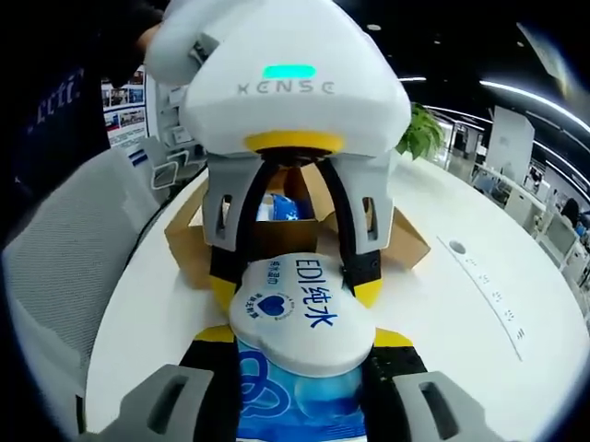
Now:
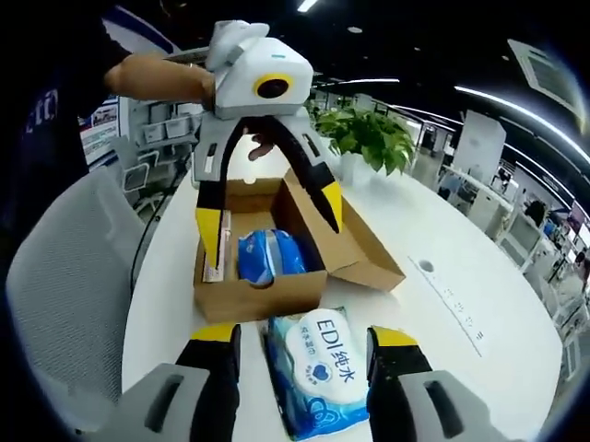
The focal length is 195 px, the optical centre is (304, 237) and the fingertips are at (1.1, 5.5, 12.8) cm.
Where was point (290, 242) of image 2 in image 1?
[289, 203]
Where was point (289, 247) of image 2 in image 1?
[286, 205]
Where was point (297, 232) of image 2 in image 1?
[299, 195]
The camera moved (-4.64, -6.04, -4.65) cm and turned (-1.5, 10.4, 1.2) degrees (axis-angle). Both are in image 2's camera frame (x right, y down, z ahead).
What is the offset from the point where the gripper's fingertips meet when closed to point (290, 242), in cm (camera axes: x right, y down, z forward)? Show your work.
Match in image 1: (289, 203)
Lens distortion: small
With the camera's turn undone = (289, 203) rotated by (1.5, -10.4, -1.2) degrees = (252, 197)
Shift in y = 197 − 242 = -45 px
Pixels from centre = 197 − 237 = -40 px
Depth = (focal length × move down − pixels from centre × move ahead) ÷ shift = (195 × (-6.04) − (-40) × (-4.65)) ÷ (-45) = (-1177.8 − 186) ÷ (-45) = -1363.8 ÷ (-45) = 30.3 cm
Right of the camera = (x − centre x) × depth ÷ focal length = (290 − 304) × 30.3 ÷ 195 = -2.2 cm
Down from the camera = (y − centre y) × depth ÷ focal length = (242 − 237) × 30.3 ÷ 195 = 0.8 cm
From the fingertips = (right, down, depth) − fingertips = (-2.2, 0.8, 30.3) − (1.1, 5.5, 12.8) = (-3.3, -4.7, 17.5) cm
Would closing now pinch that exact spot? no
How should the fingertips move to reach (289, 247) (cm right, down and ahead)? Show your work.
Match in image 1: (286, 205)
Lens distortion: small
With the camera's turn undone = (286, 205) rotated by (1.5, -10.4, -1.2) degrees = (248, 199)
Shift in y = 199 − 247 = -48 px
Pixels from centre = 199 − 237 = -38 px
Depth = (focal length × move down − pixels from centre × move ahead) ÷ shift = (195 × (-6.04) − (-38) × (-4.65)) ÷ (-48) = (-1177.8 − 176.7) ÷ (-48) = -1354.5 ÷ (-48) = 28.2 cm
Right of the camera = (x − centre x) × depth ÷ focal length = (289 − 304) × 28.2 ÷ 195 = -2.2 cm
Down from the camera = (y − centre y) × depth ÷ focal length = (247 − 237) × 28.2 ÷ 195 = 1.4 cm
From the fingertips = (right, down, depth) − fingertips = (-2.2, 1.4, 28.2) − (1.1, 5.5, 12.8) = (-3.3, -4.1, 15.4) cm
Would closing now pinch that exact spot? no
